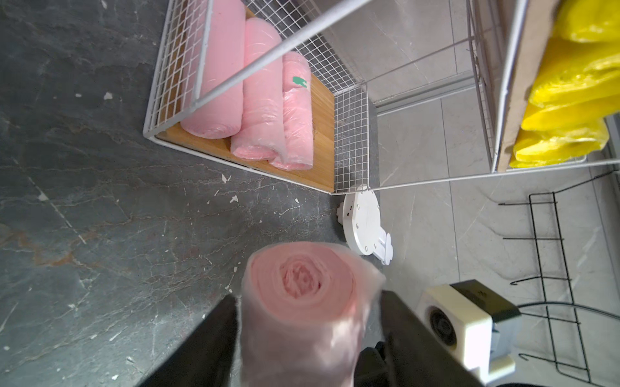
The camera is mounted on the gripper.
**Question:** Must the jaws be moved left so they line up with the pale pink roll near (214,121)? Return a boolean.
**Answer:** true

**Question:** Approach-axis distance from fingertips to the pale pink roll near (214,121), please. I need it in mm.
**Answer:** 121

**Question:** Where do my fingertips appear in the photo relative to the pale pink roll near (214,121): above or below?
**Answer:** below

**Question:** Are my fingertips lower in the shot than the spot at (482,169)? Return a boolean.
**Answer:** true

